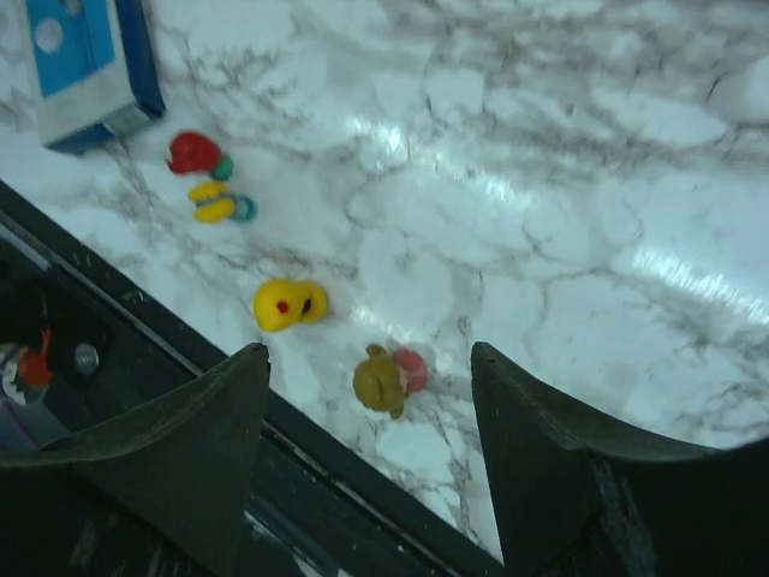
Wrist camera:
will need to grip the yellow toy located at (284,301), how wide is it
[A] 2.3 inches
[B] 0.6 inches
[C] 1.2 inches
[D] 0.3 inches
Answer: C
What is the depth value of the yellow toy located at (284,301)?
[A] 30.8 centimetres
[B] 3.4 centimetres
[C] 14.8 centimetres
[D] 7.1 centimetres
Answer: A
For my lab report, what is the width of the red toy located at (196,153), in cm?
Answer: 2.6 centimetres.
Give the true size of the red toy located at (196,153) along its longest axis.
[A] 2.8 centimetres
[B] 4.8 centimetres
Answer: B
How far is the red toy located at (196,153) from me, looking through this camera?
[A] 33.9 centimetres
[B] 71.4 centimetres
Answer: A
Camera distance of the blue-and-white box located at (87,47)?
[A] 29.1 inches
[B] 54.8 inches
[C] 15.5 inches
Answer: C
